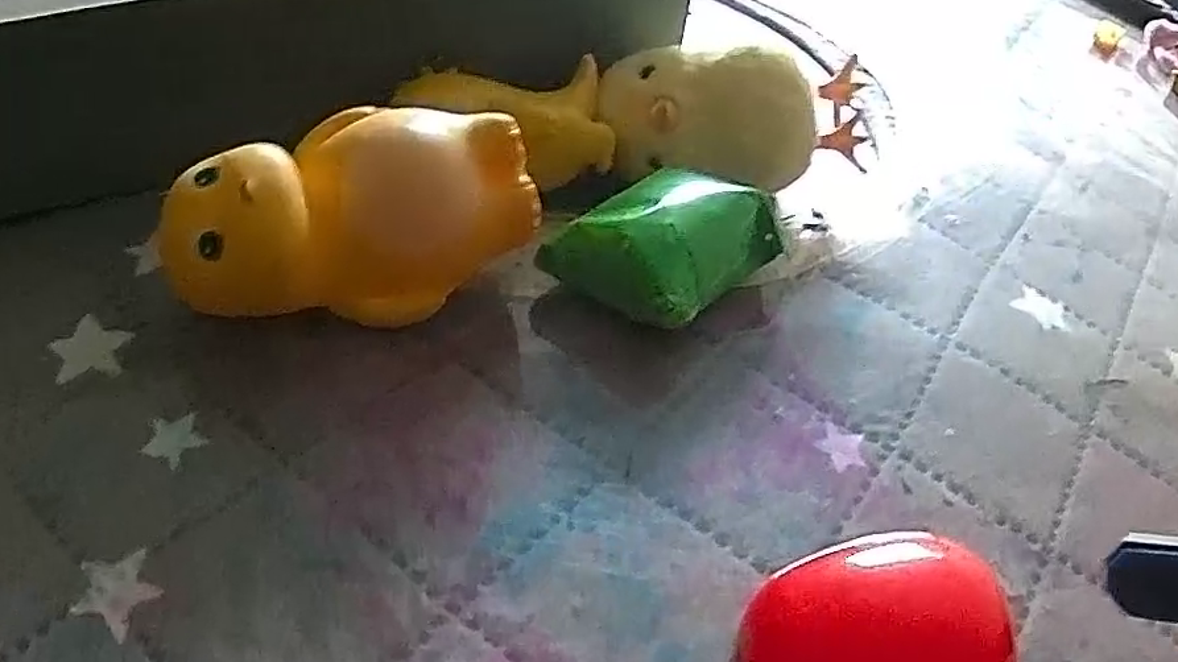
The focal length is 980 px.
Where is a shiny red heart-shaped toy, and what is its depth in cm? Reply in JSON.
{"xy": [883, 642], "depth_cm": 16.7}
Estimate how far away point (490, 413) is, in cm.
23.4
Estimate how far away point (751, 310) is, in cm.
26.8
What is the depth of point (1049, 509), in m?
0.223
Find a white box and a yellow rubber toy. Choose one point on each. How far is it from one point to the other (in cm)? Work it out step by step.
White box: at (61, 36), depth ≈ 23.8 cm
Yellow rubber toy: at (384, 209), depth ≈ 22.7 cm
Offset in the image plane ≈ 11.0 cm
Depth offset = 23.8 - 22.7 = 1.1 cm
Total distance = √(offset in the image plane² + depth offset²) = √(11.0² + 1.1²) = 11.1 cm
